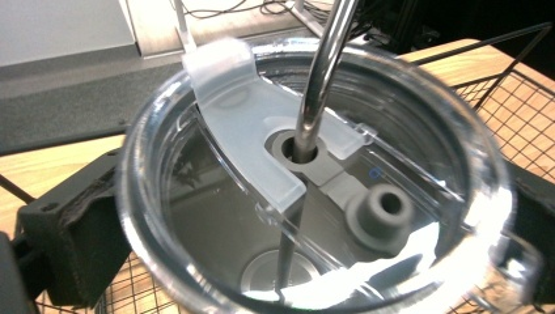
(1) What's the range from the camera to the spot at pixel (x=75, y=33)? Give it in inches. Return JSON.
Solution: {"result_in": 51.9}
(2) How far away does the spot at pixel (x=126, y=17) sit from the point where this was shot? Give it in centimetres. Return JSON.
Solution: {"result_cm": 135.4}
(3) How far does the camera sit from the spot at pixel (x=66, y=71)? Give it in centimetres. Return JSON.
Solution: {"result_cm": 136.8}
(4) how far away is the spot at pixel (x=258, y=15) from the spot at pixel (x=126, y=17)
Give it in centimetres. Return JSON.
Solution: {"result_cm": 81.5}
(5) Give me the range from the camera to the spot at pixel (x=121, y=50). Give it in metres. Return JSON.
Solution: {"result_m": 1.492}
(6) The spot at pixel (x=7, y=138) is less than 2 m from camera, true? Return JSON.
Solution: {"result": true}
